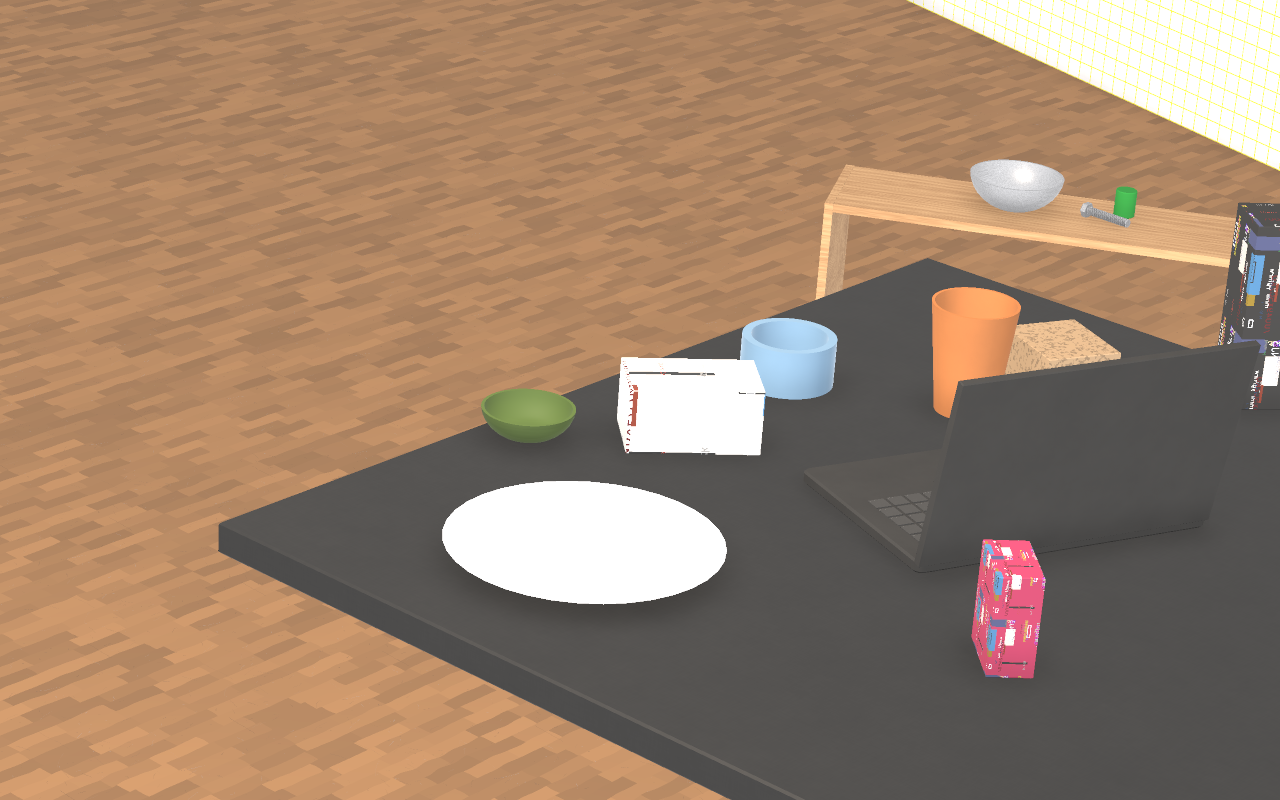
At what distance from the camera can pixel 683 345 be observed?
5731 millimetres

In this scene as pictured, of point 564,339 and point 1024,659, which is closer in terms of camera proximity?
point 1024,659

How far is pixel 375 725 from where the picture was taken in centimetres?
441.0

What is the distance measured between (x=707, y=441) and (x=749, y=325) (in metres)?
0.220

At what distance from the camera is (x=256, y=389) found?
542.7cm

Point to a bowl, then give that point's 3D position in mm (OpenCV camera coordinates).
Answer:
(528, 414), at (-105, 14, 3124)

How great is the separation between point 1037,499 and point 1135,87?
442.4cm

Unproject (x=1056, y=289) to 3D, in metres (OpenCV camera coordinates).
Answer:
(0.766, -0.203, 6.110)

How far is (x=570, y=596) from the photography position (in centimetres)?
276.3

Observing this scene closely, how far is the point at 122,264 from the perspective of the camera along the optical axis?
5907 millimetres

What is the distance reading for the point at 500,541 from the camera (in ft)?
9.418

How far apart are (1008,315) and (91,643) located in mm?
1807

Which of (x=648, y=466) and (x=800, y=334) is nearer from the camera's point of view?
(x=648, y=466)

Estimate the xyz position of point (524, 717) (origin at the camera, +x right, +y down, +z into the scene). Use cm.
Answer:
(-15.5, 42.6, 445.8)

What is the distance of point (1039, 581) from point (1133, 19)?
4645 mm

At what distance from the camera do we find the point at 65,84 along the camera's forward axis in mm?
6828

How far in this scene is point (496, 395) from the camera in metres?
3.113

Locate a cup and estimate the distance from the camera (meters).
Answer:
(969, 338), 3.157 meters

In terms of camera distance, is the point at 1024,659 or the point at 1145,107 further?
the point at 1145,107
